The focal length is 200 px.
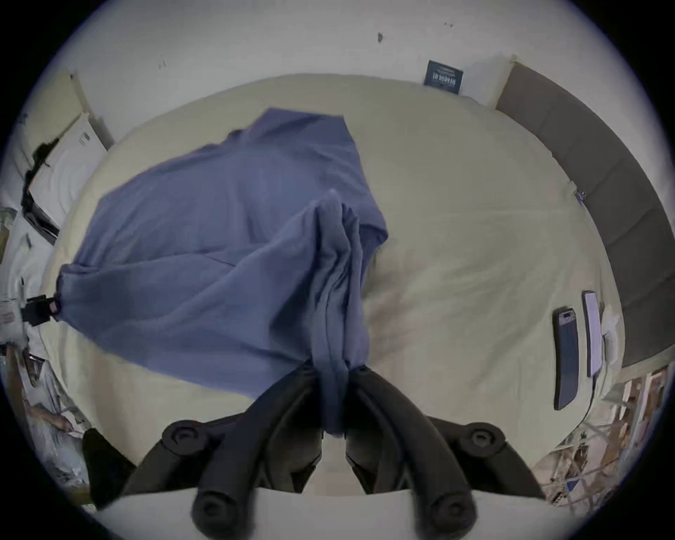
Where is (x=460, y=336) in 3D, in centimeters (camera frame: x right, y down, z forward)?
(11.8, 6.4, 16.4)

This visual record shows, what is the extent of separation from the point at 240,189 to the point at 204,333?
0.170 meters

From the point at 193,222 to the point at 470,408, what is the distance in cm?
36.8

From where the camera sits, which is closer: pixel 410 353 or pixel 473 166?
pixel 410 353

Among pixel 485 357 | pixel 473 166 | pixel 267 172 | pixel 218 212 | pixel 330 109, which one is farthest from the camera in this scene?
pixel 330 109

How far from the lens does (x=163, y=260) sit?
18.2 cm

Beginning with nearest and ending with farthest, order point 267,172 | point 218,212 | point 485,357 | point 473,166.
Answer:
point 485,357, point 218,212, point 267,172, point 473,166

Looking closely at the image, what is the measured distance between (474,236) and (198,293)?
12.62 inches

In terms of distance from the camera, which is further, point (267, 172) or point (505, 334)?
point (267, 172)

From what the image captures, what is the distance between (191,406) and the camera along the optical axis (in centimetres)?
13.1

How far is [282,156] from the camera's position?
235 mm

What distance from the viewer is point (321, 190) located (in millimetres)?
212

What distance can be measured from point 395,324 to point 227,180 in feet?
0.858

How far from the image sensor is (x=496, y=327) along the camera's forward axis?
0.542 feet

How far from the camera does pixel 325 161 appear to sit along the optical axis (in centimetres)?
23.2

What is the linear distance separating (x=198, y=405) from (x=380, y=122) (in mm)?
492

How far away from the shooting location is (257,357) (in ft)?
0.528

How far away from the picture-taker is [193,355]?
158 millimetres

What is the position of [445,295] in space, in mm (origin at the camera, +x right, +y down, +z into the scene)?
(107, 25, 179)

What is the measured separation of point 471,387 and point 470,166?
1.080 feet

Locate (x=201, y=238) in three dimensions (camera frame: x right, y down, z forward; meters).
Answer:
(-0.155, -0.037, 0.192)

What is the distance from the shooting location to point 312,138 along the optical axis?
252 millimetres
